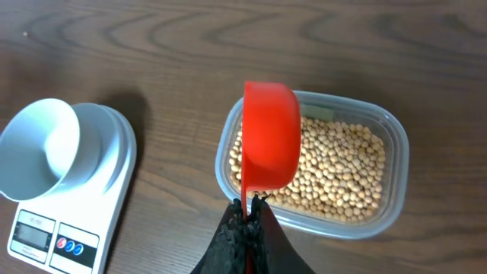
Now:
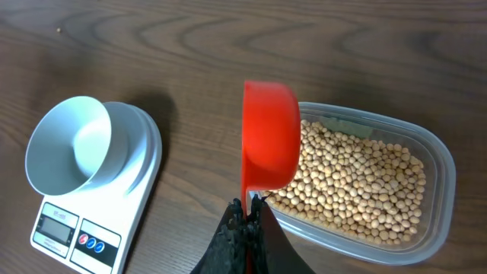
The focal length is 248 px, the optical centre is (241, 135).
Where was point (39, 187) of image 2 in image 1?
[10, 193]
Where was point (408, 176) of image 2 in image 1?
[369, 154]
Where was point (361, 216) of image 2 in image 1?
[327, 196]
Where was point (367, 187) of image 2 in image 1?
[332, 168]
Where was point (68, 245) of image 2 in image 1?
[46, 250]
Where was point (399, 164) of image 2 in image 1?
[361, 143]
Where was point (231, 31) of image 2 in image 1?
[200, 26]
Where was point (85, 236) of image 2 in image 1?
[63, 239]
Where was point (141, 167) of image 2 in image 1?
[116, 166]
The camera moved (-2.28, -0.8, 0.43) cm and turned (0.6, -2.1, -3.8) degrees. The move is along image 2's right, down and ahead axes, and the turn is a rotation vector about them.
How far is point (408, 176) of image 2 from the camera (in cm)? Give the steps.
Match in image 1: (369, 154)
Lens distortion: small
Corrected for the turn = (369, 154) rotated by (-0.6, 2.1, 3.8) degrees = (379, 166)
Shift in x = 379 - 408 = -29 px
Pixels from centre = 379 - 241 = 138 px
Depth = (focal length × move right - pixels from centre × move ahead) / shift = (248 × (-2.28) - 138 × 0.43) / (-29) = (-565.44 - 59.34) / (-29) = -624.78 / (-29) = 21.5 cm
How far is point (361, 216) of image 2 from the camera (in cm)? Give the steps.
Match in image 1: (327, 196)
Lens distortion: small
Corrected for the turn = (327, 196) rotated by (-0.6, 2.1, 3.8) degrees = (333, 206)
Shift in x = 333 - 361 = -28 px
Pixels from centre = 333 - 241 = 92 px
Depth = (focal length × move right - pixels from centre × move ahead) / shift = (248 × (-2.28) - 92 × 0.43) / (-28) = (-565.44 - 39.56) / (-28) = -605 / (-28) = 21.6 cm
